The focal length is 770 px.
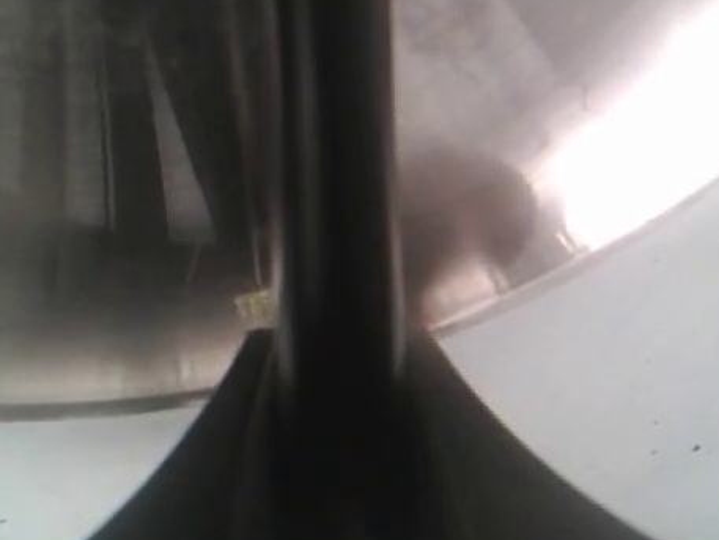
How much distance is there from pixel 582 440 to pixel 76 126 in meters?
0.11

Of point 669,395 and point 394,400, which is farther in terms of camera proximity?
point 669,395

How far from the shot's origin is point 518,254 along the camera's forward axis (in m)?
0.13

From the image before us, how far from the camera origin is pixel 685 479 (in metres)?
0.17

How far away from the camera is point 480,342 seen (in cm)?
13.9

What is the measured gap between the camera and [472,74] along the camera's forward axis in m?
0.12

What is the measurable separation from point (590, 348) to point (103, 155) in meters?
0.09

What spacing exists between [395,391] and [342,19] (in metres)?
0.05

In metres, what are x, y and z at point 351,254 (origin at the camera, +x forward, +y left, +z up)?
(0.103, 0.001, 0.002)

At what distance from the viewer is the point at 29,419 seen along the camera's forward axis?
5.06 inches

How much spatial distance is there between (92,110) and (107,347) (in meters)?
0.04

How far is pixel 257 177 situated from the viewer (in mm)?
116

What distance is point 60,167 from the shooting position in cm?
11.0

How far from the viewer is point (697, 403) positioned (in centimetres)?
15.8

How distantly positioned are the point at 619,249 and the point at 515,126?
1.23 inches

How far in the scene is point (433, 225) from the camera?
12.6 centimetres

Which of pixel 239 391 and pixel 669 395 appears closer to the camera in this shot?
pixel 239 391

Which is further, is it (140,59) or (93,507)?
(93,507)

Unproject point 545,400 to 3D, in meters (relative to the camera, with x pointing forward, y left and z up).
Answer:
(0.149, -0.035, -0.025)

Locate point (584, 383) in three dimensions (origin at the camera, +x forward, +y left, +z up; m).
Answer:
(0.149, -0.042, -0.021)

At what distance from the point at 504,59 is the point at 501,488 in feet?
0.21
